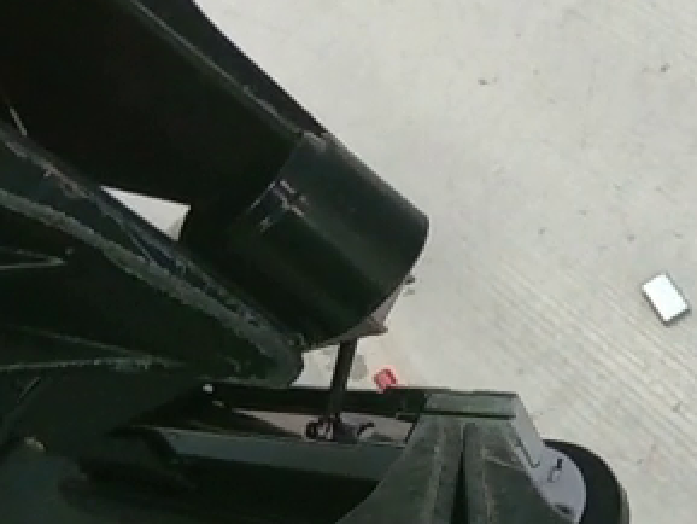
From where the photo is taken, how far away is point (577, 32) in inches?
17.48

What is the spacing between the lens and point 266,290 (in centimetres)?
14.7

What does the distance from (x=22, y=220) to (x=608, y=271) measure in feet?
0.995

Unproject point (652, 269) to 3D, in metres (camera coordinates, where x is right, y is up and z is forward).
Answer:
(0.130, -0.003, 0.393)

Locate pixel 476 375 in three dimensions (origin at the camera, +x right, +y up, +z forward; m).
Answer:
(0.056, -0.049, 0.407)

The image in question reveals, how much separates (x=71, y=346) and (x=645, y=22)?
34.9 cm

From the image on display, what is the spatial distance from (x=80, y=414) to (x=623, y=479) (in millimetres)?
238

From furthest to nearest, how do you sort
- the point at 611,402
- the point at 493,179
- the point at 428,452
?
the point at 493,179 → the point at 611,402 → the point at 428,452

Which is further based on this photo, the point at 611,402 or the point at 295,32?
the point at 295,32

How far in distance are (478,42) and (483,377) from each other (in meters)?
0.166

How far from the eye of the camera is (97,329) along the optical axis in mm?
157

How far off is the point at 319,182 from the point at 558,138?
306mm

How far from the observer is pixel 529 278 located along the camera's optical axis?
0.412m

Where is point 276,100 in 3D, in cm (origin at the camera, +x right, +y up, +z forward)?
(-1.2, 2.7, 16.5)

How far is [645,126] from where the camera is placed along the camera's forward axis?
16.36 inches

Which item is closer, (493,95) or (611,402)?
(611,402)

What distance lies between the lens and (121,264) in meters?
0.143

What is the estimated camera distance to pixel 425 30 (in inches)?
18.75

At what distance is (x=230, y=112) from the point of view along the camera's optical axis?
16.2 centimetres

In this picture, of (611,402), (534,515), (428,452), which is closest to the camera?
(534,515)

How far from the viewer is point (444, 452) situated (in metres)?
0.127

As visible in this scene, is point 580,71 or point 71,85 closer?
point 71,85

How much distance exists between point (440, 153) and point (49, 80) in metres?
0.298
